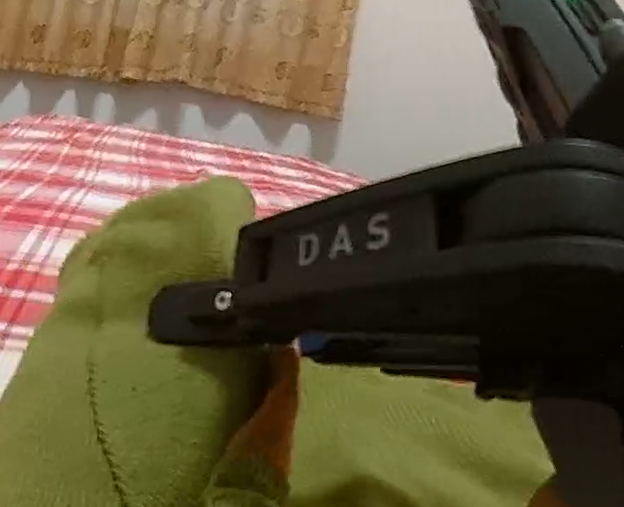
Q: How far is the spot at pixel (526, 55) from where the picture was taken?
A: Around 101 millimeters.
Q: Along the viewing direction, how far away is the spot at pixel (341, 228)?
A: Around 89 millimeters.
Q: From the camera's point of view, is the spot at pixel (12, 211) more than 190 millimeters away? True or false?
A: True.
